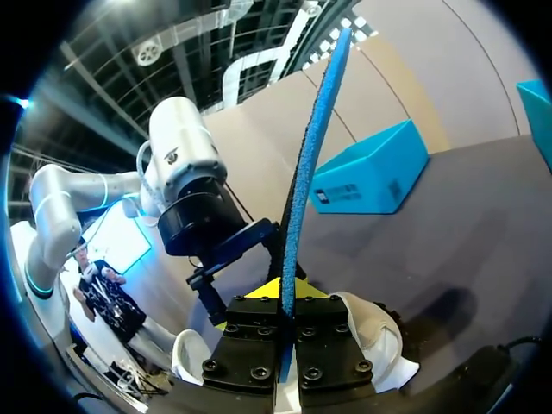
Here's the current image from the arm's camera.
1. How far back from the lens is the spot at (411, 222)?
I'd estimate 0.29 m.
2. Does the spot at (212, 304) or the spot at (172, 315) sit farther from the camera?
Farther: the spot at (172, 315)
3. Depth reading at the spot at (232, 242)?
0.18 m or so.
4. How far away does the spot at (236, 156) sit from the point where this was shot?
About 1.59 m.
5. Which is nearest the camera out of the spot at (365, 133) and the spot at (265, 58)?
The spot at (365, 133) is nearer the lens.
